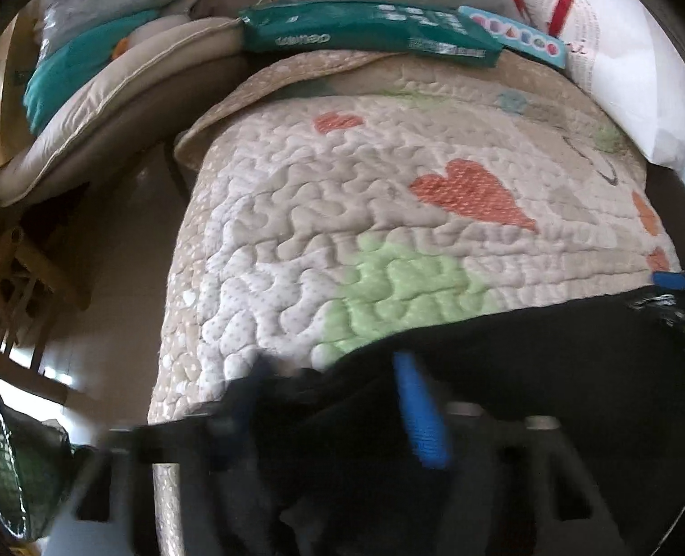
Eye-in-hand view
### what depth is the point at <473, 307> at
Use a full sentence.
Seen from the camera, the point at <473, 307> lies at a depth of 0.136 m.

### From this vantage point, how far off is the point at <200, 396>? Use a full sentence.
Along the camera's viewing axis, the point at <200, 396> is 0.118 m out.

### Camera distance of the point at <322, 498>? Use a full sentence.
The camera sees the point at <322, 498> at a depth of 0.069 m.

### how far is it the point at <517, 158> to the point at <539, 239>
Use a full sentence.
As the crow flies, the point at <517, 158> to the point at <539, 239> is 0.104 m.

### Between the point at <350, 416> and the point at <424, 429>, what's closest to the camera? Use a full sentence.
Of the point at <350, 416> and the point at <424, 429>, the camera is closer to the point at <424, 429>.

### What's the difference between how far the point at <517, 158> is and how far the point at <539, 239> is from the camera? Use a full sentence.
The depth offset of the point at <517, 158> relative to the point at <539, 239> is 0.050 m.

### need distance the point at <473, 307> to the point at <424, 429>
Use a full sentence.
The distance from the point at <473, 307> to the point at <424, 429> is 0.084 m.

